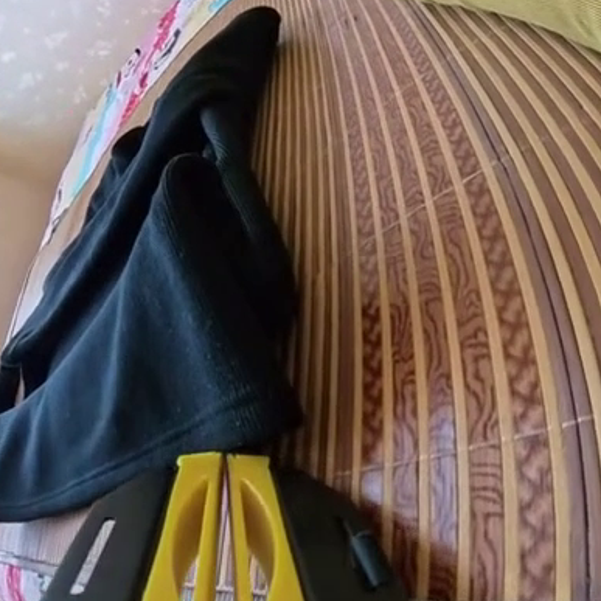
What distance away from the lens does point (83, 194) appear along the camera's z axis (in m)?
0.991

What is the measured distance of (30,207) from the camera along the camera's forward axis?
183.2cm

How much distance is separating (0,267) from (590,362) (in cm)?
202.8

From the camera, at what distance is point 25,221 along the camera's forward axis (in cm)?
178.7

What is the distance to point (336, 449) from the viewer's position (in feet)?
0.510

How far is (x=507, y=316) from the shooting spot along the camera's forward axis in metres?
0.130

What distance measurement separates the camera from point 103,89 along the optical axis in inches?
65.60

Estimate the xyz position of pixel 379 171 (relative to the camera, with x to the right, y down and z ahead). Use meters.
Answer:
(0.039, -0.065, 0.221)

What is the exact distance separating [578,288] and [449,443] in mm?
59

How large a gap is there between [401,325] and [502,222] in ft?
0.169

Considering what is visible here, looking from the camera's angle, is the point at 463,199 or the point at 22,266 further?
the point at 22,266

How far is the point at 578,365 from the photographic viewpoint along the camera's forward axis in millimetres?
106

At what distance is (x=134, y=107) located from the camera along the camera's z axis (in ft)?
3.042

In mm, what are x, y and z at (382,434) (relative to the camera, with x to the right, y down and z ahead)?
(29, 43, 144)

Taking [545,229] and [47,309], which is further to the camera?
[47,309]

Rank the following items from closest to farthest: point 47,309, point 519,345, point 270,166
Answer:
point 519,345, point 270,166, point 47,309

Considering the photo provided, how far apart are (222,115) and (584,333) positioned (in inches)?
11.49

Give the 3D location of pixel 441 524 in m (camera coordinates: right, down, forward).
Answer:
(0.043, 0.059, 0.110)

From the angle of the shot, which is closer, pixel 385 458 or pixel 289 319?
pixel 385 458

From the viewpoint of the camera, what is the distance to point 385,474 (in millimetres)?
134

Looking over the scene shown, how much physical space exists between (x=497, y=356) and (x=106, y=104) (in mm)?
1691

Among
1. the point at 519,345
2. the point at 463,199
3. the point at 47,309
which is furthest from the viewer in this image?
the point at 47,309

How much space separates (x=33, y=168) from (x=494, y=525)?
235.9 cm
